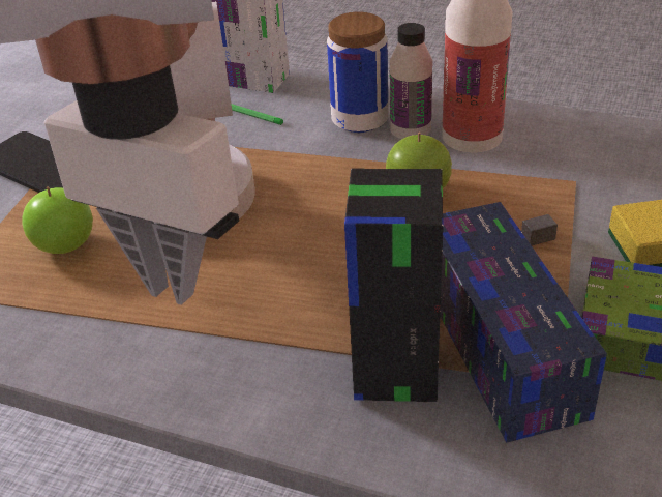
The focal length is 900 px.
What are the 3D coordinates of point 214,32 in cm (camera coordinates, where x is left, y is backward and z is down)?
(10.5, -81.5, -19.5)

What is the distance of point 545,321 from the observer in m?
0.684

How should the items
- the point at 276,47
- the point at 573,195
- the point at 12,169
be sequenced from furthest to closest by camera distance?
the point at 276,47, the point at 12,169, the point at 573,195

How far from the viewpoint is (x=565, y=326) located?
0.678m

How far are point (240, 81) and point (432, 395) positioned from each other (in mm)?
570

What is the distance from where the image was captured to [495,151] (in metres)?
1.008

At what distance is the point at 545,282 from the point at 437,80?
2.237 meters

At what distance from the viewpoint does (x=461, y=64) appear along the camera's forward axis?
945 mm

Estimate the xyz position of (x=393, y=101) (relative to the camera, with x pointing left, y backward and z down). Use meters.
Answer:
(-0.071, -1.016, -0.166)

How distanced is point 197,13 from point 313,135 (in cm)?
57.8

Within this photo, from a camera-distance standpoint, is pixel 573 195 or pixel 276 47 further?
pixel 276 47

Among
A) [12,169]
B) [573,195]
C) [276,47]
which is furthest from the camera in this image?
[276,47]

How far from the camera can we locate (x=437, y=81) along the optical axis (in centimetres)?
287.0

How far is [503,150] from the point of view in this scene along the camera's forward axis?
3.310 ft

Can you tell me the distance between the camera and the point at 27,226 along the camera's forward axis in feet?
2.856

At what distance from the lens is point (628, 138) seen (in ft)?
3.332

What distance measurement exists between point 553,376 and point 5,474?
4.620 feet

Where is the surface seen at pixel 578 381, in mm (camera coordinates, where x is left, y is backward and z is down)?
(-186, -667, 100)

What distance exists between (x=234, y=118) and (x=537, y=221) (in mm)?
410

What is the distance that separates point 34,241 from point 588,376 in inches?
20.96

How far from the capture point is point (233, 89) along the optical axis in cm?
114.7

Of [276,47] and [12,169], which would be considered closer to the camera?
[12,169]
